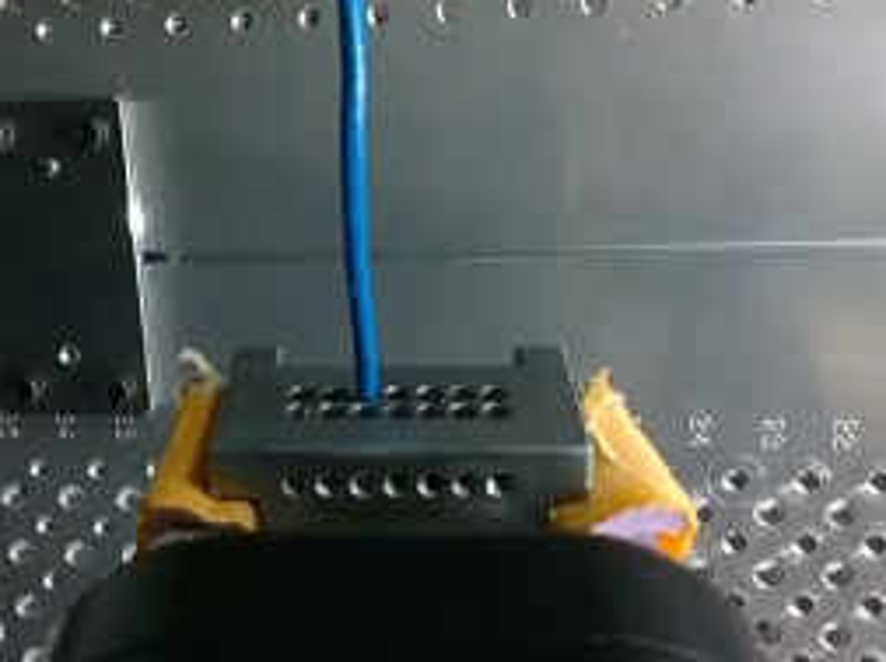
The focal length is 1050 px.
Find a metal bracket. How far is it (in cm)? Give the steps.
Position in the image: (57, 274)
Endpoints: (44, 104), (71, 411)
Span in the image = sqrt((71 - 44)^2 + (411 - 104)^2) = 308 px
Physical span ≈ 9.6 cm
Depth = focal length * physical span / span in the image = 1050 * 9.6 / 308 = 32.7 cm
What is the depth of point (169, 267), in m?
0.326
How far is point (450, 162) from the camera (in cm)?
30.6
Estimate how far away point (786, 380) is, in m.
0.306
